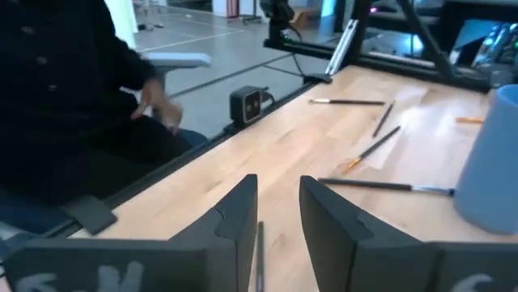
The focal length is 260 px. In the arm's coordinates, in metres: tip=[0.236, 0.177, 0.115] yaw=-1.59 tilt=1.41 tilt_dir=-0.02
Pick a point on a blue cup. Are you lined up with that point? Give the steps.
Blue cup: pixel (486, 193)
Going straight down, the gripper lands: below the image
Offset right in the image ≈ 0.200 m
Offset up in the image ≈ 0.099 m
Image right, in the arm's axes = (cos(yaw), sin(yaw)) = (cos(-1.59), sin(-1.59)) = (-0.019, -1.000)
Image up, in the arm's axes = (-sin(yaw), cos(yaw)) = (1.000, -0.019)
Move = offset right * image right + offset up * image up = 0.200 * (-0.019, -1.000) + 0.099 * (1.000, -0.019) = (0.095, -0.202) m
New position = tip + move = (0.236, 0.177) + (0.095, -0.202) = (0.331, -0.025) m
Length of the move = sqrt(0.095^2 + (-0.202)^2) = 0.223 m
Lined up (within 0.02 m)? 0.223 >= 0.02, so no
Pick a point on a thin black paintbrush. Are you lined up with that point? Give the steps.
Thin black paintbrush: pixel (389, 109)
Going straight down, the gripper lands: below the image
Offset right in the image ≈ 0.230 m
Offset up in the image ≈ 0.358 m
Image right, in the arm's axes = (cos(yaw), sin(yaw)) = (cos(-1.59), sin(-1.59)) = (-0.019, -1.000)
Image up, in the arm's axes = (-sin(yaw), cos(yaw)) = (1.000, -0.019)
Move = offset right * image right + offset up * image up = 0.230 * (-0.019, -1.000) + 0.358 * (1.000, -0.019) = (0.354, -0.237) m
New position = tip + move = (0.236, 0.177) + (0.354, -0.237) = (0.590, -0.060) m
Length of the move = sqrt(0.354^2 + (-0.237)^2) = 0.426 m
Lined up (within 0.02 m)? 0.426 >= 0.02, so no
